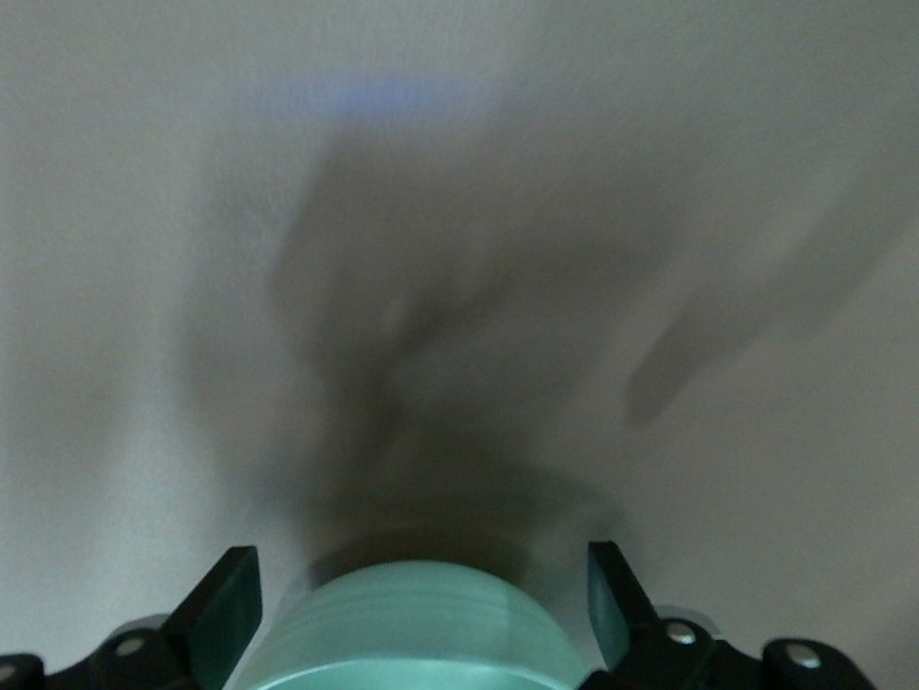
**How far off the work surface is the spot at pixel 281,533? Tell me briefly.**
It's 0.0 centimetres up.

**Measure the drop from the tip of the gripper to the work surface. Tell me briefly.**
The tips are 3.0 centimetres up.

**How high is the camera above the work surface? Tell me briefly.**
The camera is at 14.5 centimetres.

